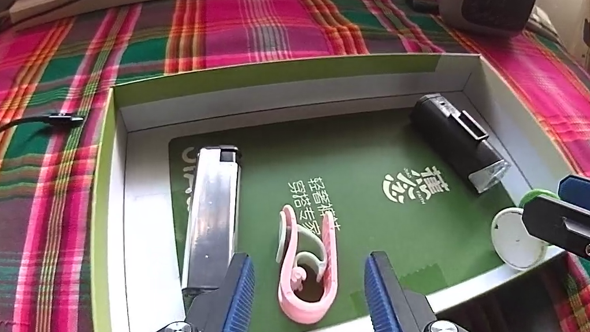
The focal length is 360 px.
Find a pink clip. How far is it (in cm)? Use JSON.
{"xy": [293, 274], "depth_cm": 13.1}
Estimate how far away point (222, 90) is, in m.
0.189
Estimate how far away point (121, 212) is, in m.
0.153
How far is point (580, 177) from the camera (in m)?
0.146
